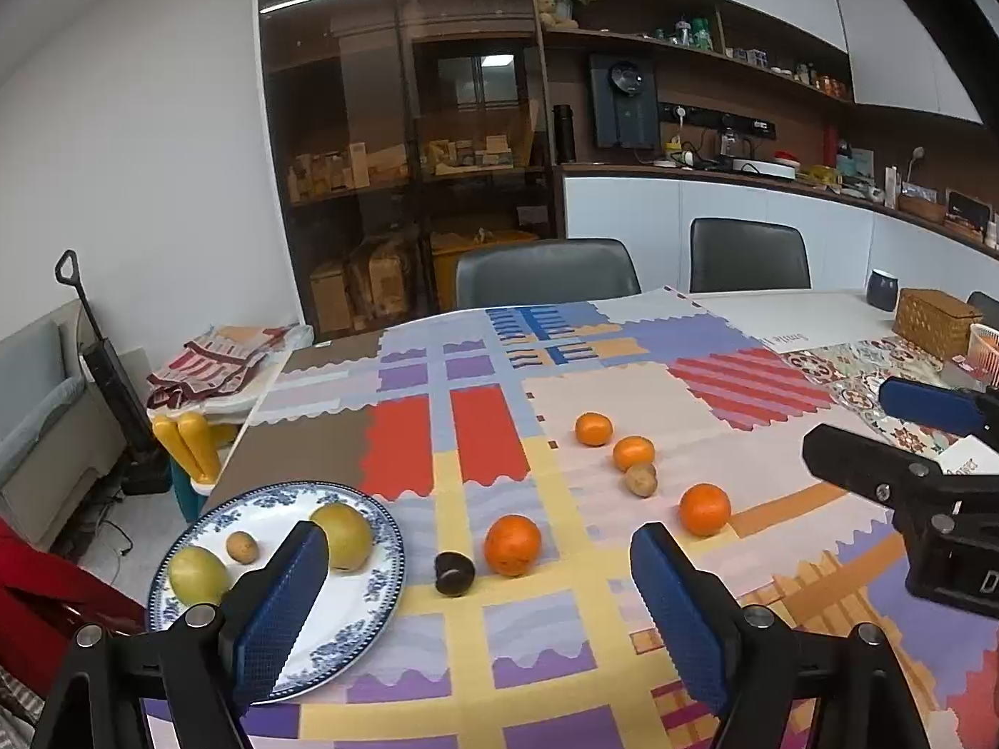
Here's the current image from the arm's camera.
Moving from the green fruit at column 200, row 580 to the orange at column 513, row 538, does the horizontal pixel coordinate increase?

yes

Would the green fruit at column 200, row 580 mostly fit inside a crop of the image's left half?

yes

